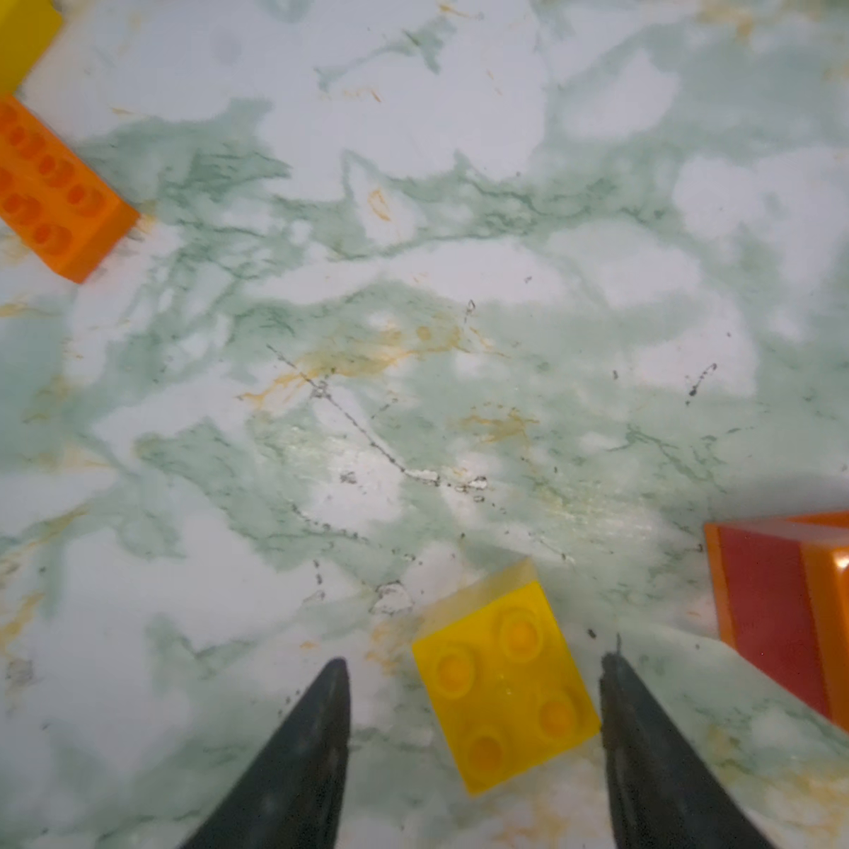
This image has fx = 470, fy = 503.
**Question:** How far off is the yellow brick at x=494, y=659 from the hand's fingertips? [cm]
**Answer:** 1.2 cm

